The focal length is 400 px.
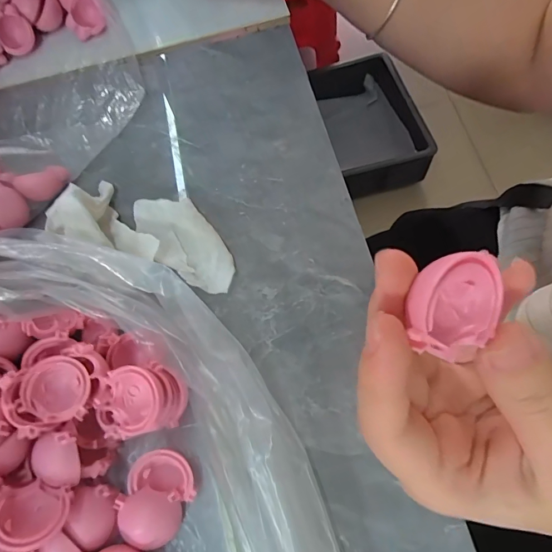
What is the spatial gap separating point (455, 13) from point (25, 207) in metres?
0.359

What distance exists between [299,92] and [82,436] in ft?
0.867

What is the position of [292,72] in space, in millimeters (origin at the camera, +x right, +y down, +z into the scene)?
(12, -150, 304)

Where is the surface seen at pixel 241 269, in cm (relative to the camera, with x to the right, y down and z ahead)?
(-2.1, -0.4, 24.0)

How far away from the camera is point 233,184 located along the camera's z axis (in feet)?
0.876

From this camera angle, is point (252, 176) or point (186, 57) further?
point (186, 57)

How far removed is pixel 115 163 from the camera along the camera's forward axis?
0.912ft

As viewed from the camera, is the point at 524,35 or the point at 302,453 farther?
the point at 524,35

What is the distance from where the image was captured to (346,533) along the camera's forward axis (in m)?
0.181

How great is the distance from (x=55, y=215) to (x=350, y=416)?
0.656ft

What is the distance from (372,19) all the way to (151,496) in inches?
14.29

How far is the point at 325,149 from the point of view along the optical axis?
276 mm

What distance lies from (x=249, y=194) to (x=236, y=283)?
2.53 inches

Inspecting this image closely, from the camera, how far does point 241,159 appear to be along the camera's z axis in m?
0.275

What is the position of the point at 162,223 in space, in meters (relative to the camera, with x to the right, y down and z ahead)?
(-0.071, -0.033, 0.248)

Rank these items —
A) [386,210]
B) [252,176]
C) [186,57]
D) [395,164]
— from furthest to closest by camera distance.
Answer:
[386,210]
[395,164]
[186,57]
[252,176]

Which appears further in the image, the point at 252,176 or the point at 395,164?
the point at 395,164

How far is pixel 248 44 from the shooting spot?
1.055 ft

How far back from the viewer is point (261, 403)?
0.574 feet

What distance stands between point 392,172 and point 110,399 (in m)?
1.027

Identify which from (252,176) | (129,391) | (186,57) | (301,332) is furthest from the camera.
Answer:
(186,57)

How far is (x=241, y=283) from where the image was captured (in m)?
0.237

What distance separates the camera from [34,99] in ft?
1.004
